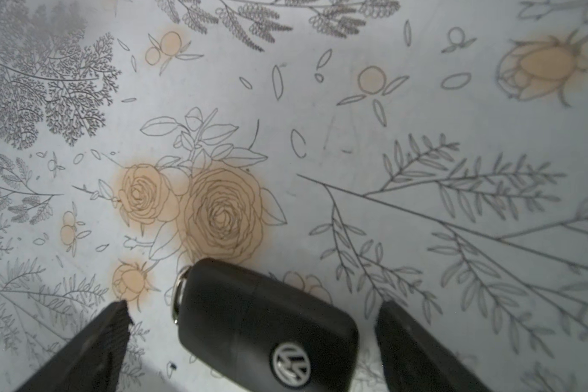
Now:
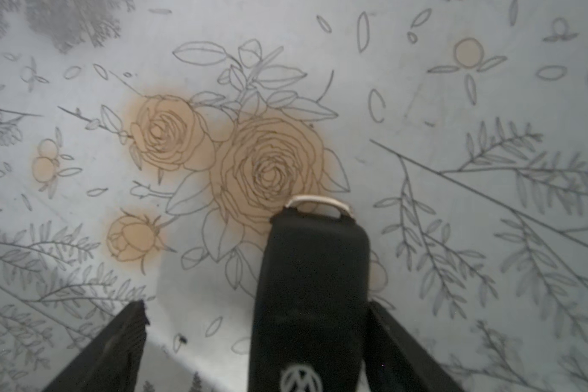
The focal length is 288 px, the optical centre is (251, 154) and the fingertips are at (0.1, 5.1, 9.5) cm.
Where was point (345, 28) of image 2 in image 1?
[263, 82]
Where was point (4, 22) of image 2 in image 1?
[35, 130]
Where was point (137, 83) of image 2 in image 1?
[119, 158]
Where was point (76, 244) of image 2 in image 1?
[92, 290]
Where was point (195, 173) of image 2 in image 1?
[166, 223]
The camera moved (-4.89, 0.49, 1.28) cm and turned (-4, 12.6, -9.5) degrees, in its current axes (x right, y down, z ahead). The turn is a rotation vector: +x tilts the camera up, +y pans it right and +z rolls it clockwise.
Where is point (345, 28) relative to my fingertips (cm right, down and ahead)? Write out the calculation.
Match in image 1: (263, 82)
Lens distortion: small
Corrected for the turn = (263, 82) rotated by (4, -12.6, 9.5) degrees = (213, 57)
Parallax in x = 213 - 345 = -132 px
Pixels from centre = 213 - 251 = -38 px
Depth = (focal length × move right - pixels from centre × move ahead) / parallax = (288 × (-4.89) - (-38) × 1.28) / (-132) = (-1408.32 - (-48.64)) / (-132) = -1359.68 / (-132) = 10.3 cm
Right of the camera ≈ 3.4 cm
Down from the camera ≈ -4.2 cm
Offset = (right, down, depth) - fingertips = (3.4, -4.2, 10.3) - (0.1, 5.1, 9.5) = (3.3, -9.3, 0.8) cm
If I closed now, would that point be between the fingertips? no
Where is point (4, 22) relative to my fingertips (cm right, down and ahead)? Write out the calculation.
Match in image 1: (35, 130)
Lens distortion: small
Corrected for the turn = (35, 130) rotated by (4, -12.6, 9.5) degrees = (-79, 51)
Parallax in x = -79 - 4 = -83 px
Pixels from centre = -79 - 251 = -330 px
Depth = (focal length × move right - pixels from centre × move ahead) / parallax = (288 × (-4.89) - (-330) × 1.28) / (-83) = (-1408.32 - (-422.4)) / (-83) = -985.92 / (-83) = 11.9 cm
Right of the camera ≈ -10.2 cm
Down from the camera ≈ -5.1 cm
Offset = (right, down, depth) - fingertips = (-10.2, -5.1, 11.9) - (0.1, 5.1, 9.5) = (-10.3, -10.2, 2.4) cm
If I closed now, would that point be between the fingertips? no
